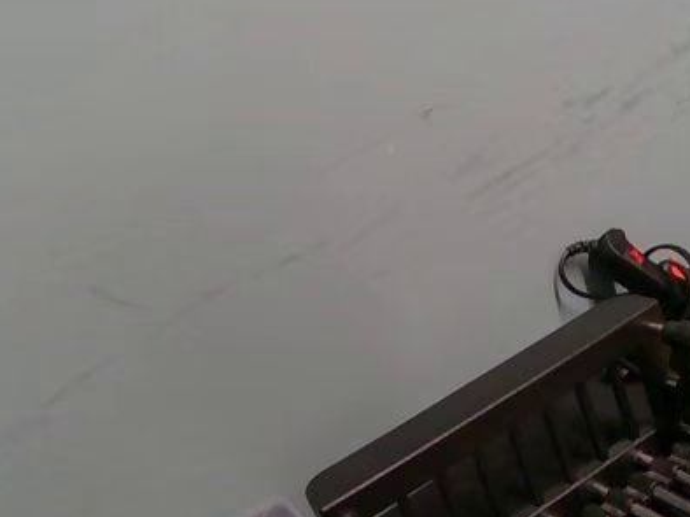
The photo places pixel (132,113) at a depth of 379 millimeters.
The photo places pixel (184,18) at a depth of 376 millimeters.
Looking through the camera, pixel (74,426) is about 405 millimeters away.
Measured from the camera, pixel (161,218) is 398 millimeters away.
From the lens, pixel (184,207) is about 401 millimeters away.
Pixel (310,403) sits 456 millimeters from the camera.
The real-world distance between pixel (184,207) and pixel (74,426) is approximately 146 millimeters.
